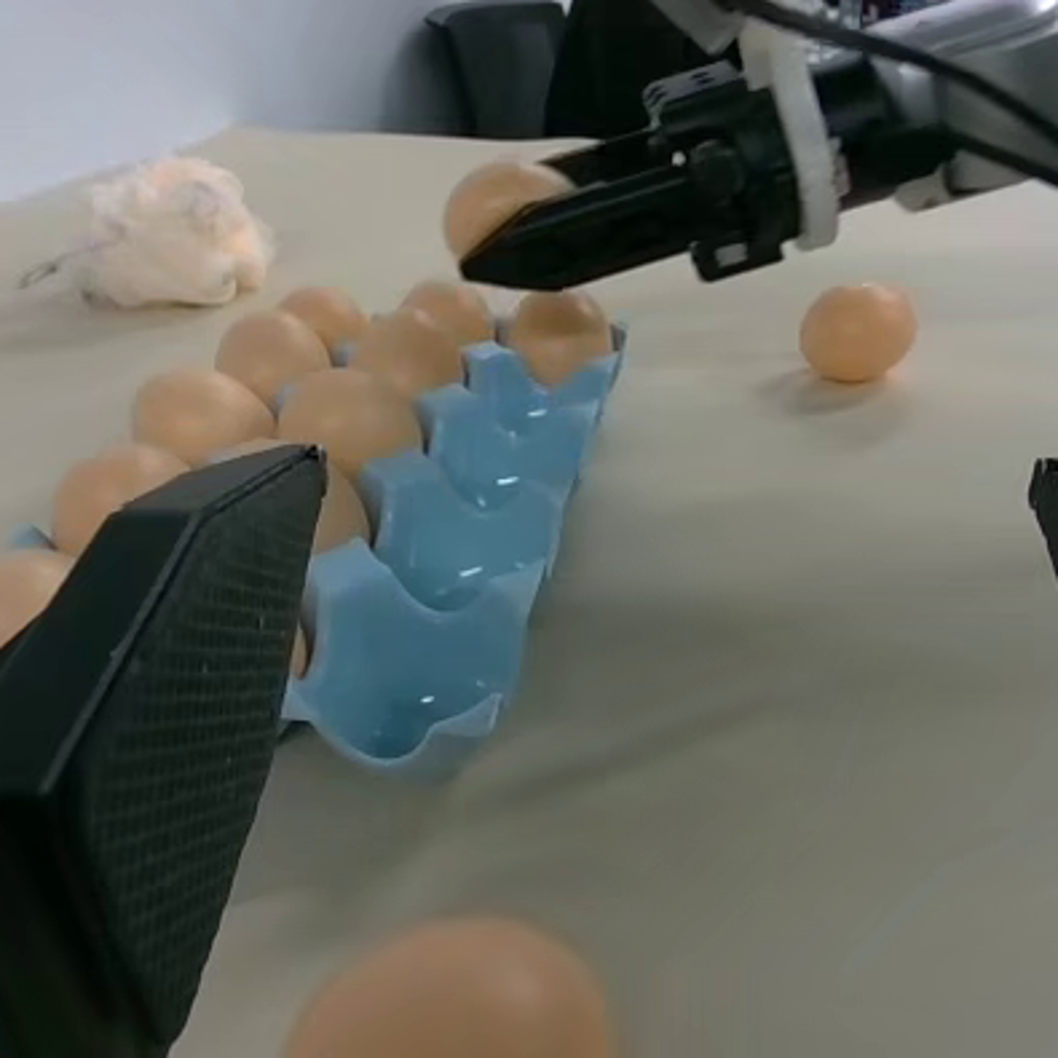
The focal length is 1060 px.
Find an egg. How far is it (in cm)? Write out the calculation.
Location: (464, 989)
Edges: (322, 988), (601, 988)
Apparent span = 601 - 322 = 279 px
Actual span ~ 4.2 cm
Distance = focal length * actual span / apparent span = 1060 * 4.2 / 279 = 16.0 cm
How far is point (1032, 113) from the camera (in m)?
0.30
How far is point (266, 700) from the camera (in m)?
0.09
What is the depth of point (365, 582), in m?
0.24
